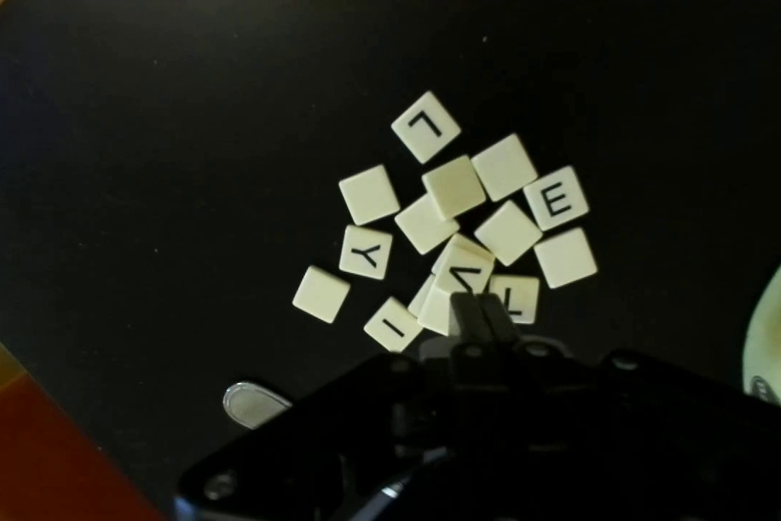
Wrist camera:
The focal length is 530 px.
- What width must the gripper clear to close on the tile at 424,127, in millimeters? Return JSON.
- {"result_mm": 19}
